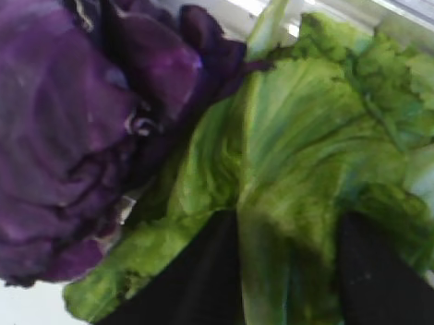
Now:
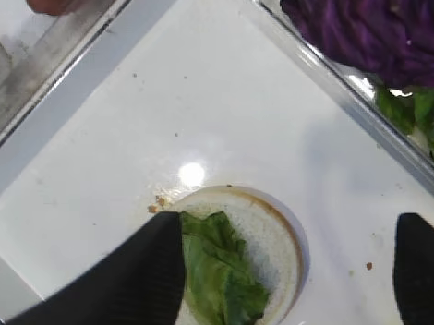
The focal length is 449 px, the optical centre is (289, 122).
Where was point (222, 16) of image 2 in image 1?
out of view
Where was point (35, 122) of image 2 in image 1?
out of view
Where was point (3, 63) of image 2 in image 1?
out of view
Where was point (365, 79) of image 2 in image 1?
hidden
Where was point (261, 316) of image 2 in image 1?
out of view
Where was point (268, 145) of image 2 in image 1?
out of view
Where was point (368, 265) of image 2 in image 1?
out of view
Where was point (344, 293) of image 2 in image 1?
out of view
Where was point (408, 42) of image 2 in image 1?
out of view
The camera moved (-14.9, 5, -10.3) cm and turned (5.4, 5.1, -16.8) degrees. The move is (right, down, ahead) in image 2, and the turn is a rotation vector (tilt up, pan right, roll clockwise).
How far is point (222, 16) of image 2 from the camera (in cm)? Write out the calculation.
Match in image 1: out of view, so can't triangulate
Estimated depth ≈ 26.0 cm
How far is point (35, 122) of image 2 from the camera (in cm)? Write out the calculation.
Match in image 1: out of view, so can't triangulate
Estimated depth ≈ 25.7 cm
